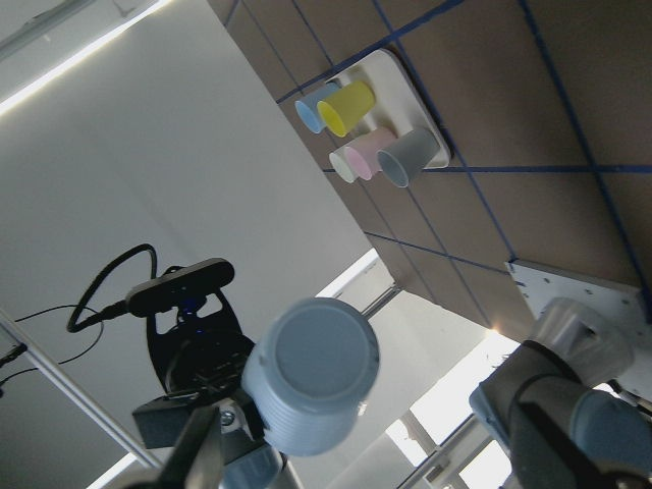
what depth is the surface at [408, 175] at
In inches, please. 29.8 in
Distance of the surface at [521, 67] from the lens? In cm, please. 53.4 cm
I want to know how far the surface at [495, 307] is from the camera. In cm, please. 105.1 cm
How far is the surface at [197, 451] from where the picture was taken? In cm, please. 11.9 cm
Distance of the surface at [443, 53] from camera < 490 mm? no
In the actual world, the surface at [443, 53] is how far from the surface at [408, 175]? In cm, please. 19.6 cm
